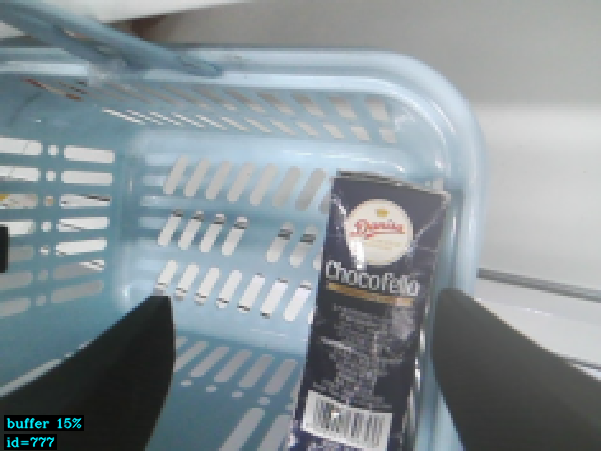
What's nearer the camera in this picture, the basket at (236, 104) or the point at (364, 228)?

Closer: the point at (364, 228)

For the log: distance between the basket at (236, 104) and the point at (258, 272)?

Just about 149 mm.

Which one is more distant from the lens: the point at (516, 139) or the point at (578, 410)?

The farther one is the point at (516, 139).

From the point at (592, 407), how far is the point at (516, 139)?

Just about 323 mm.

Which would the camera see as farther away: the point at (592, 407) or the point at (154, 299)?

The point at (154, 299) is further.

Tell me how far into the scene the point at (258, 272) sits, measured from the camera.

Somewhere near 344 mm.

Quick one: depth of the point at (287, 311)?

The camera is 336 mm from the point at (287, 311).

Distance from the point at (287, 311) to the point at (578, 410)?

Approximately 277 mm.

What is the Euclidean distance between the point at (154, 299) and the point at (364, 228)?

Around 73 mm.

